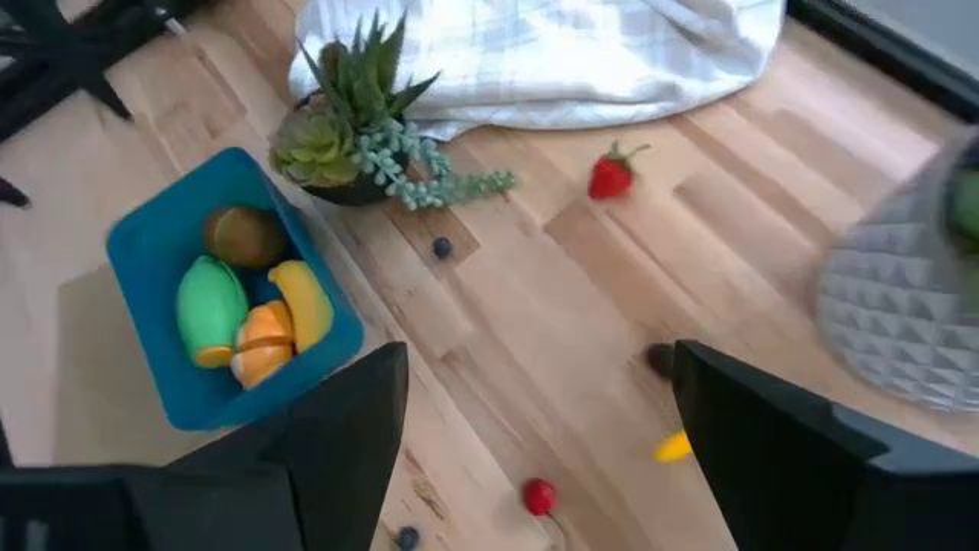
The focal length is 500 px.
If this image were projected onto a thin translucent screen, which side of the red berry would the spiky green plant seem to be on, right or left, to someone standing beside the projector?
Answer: Left.
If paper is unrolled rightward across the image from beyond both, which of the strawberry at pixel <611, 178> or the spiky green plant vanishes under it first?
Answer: The spiky green plant.
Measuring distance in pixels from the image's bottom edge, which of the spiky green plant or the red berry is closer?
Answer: The red berry.
